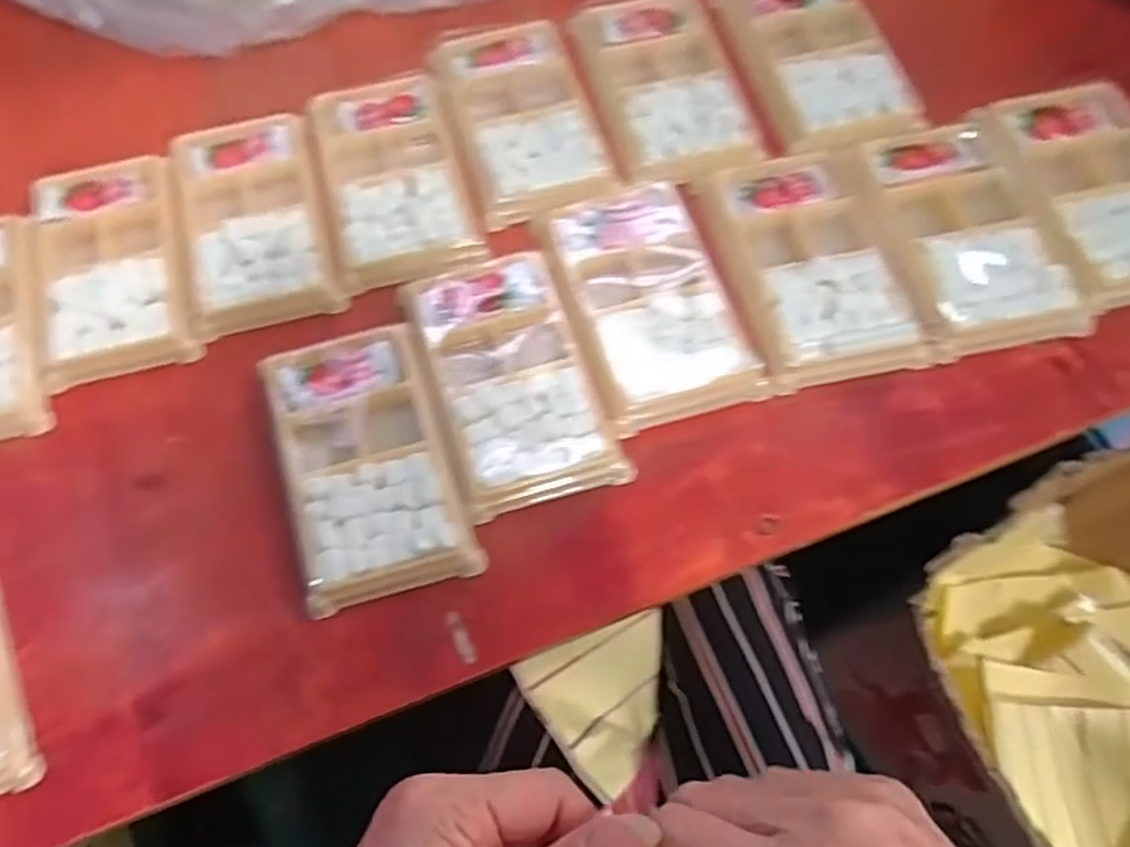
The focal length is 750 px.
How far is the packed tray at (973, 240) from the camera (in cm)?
38.6
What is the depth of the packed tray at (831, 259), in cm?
38.4
